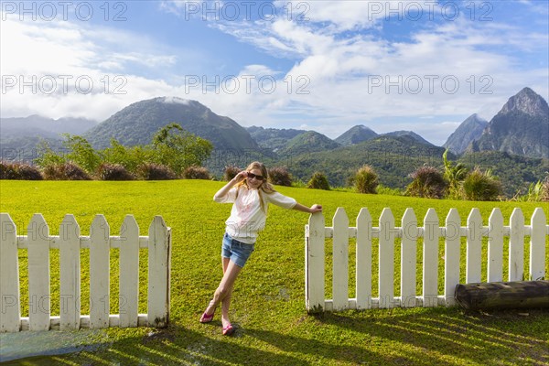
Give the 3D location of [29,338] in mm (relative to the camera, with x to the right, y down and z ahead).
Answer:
(-2249, 1425, 3359)

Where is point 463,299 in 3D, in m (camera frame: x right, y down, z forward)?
(1.95, 1.21, 3.78)

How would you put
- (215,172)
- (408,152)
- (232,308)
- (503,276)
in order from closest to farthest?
(232,308), (503,276), (215,172), (408,152)

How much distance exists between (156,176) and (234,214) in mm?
15046

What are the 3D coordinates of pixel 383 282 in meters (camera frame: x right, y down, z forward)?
(1.15, 1.05, 3.85)

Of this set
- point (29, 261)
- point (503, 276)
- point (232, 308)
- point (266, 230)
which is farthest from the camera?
point (266, 230)

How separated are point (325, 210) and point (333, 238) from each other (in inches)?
203

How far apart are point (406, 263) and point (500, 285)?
1.02 metres

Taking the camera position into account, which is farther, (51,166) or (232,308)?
(51,166)

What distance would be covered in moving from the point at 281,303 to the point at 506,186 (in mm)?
14124

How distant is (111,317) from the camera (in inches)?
138

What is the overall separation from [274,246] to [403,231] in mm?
2710

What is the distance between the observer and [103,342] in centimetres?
326

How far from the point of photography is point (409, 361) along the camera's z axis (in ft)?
9.87

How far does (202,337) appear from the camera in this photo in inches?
133

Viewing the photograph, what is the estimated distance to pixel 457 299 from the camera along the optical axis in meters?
3.88

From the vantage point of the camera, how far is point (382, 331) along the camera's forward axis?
11.4 ft

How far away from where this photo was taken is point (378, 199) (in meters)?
10.6

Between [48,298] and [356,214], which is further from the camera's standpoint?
[356,214]

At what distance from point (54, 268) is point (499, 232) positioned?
18.6 feet

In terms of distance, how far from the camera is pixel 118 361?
2998mm

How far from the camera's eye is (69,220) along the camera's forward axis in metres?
3.29

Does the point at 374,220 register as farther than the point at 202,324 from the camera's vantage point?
Yes
